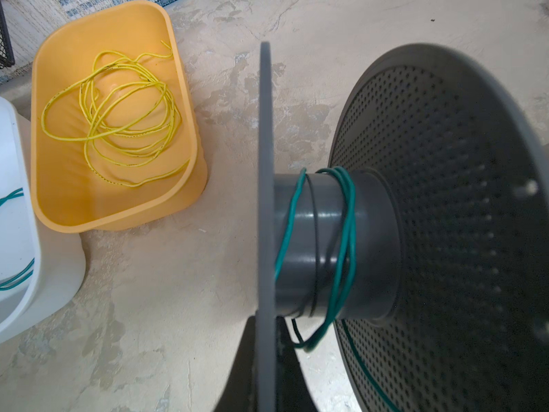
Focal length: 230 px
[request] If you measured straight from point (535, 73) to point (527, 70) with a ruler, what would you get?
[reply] 0.3 in.
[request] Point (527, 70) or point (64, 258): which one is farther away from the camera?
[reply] Point (527, 70).
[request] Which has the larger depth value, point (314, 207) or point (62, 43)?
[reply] Point (62, 43).
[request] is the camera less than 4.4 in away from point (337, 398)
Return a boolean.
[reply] False
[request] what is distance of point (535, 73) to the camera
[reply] 10.9 in.
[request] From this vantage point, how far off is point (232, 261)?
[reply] 9.8 in.
